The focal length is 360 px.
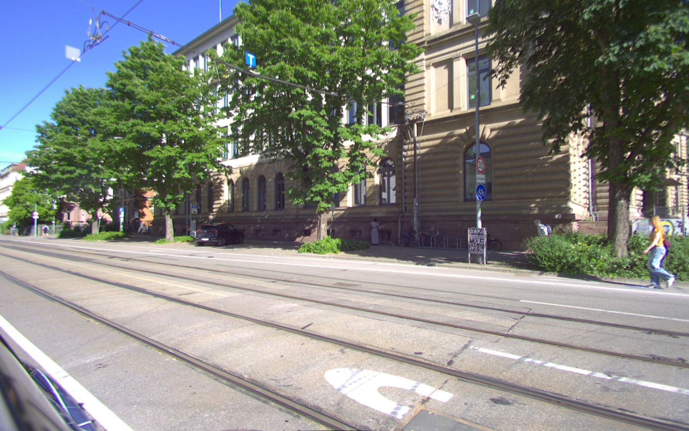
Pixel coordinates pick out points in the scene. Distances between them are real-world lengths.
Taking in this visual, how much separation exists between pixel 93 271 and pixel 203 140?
52.6 feet

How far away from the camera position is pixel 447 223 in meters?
19.3

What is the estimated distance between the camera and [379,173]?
22928 mm

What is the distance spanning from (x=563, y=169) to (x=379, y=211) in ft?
32.8

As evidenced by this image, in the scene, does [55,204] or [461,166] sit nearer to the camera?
[461,166]

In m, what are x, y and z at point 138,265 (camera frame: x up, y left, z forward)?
(-1.91, 7.71, 13.74)

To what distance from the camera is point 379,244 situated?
21915 millimetres

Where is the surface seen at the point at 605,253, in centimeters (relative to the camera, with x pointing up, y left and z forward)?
(-107, -751, 1010)

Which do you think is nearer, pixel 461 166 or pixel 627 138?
pixel 627 138

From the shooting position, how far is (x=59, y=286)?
8831 millimetres

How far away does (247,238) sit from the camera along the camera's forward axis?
3046 cm

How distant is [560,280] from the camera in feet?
31.7

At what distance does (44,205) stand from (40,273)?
5445cm

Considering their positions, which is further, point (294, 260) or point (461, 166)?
point (461, 166)

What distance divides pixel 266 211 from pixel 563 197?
68.1ft

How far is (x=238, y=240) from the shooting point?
26.8m

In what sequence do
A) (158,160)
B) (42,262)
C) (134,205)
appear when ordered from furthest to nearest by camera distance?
1. (134,205)
2. (158,160)
3. (42,262)

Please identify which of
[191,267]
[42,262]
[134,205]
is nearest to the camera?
[191,267]

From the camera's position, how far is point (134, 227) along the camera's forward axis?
47356 millimetres

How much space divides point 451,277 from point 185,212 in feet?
113

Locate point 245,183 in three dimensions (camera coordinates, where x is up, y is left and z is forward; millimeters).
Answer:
(2698, 8439, 32222)

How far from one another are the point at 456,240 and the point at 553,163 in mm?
5675

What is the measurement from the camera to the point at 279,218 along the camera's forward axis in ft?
92.3
